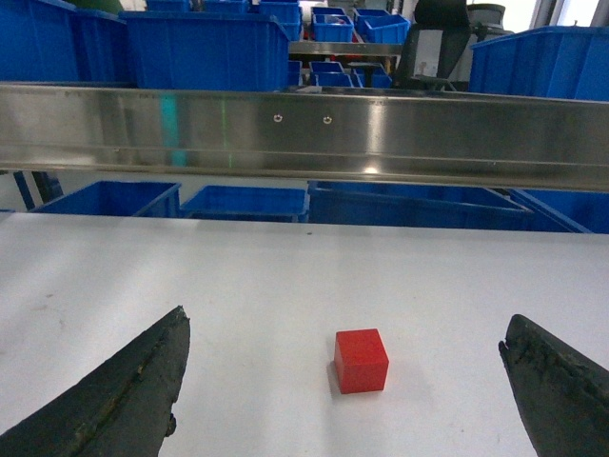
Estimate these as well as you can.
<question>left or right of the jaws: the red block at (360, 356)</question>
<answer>Right.</answer>
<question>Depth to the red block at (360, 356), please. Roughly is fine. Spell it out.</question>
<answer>Thirty centimetres.</answer>
